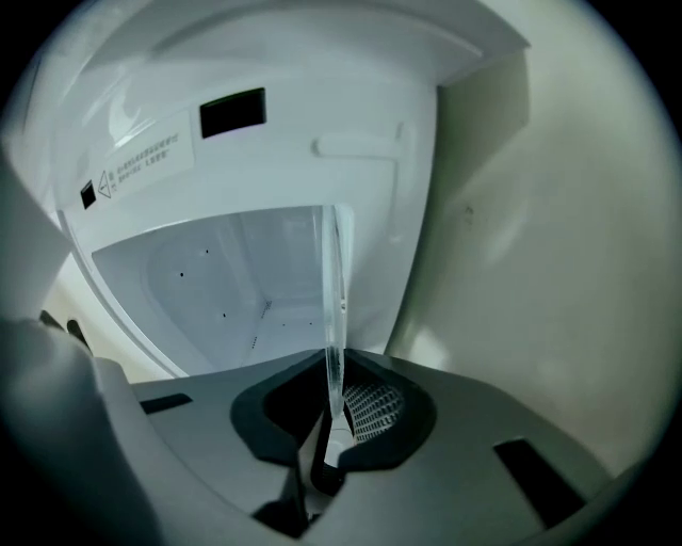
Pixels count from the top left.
Please tell me the depth of the spot at (301, 298) as seen from the camera. Report lengths in metres. No need to be exact. -> 0.42
Which is closest to the camera between the spot at (360, 261) and the spot at (310, 322)? -> spot at (360, 261)
Find the distance between the spot at (356, 299) and the camera. Report lengths in metres. No need to be exact. -> 0.09
Tell me the distance from the viewpoint to the spot at (248, 291). Report lengths in metres. No need to be exact. -> 0.34
I need the actual distance from the spot at (248, 291) to the spot at (356, 299), not the on-screen one. Report lengths in metres. No need to be exact. -> 0.34
Can you tell how far the spot at (366, 240) is from the camera in metres? No need to be exact. -> 0.07
What's the camera's distance to the spot at (246, 296) in metres? No need to be exact. -> 0.34
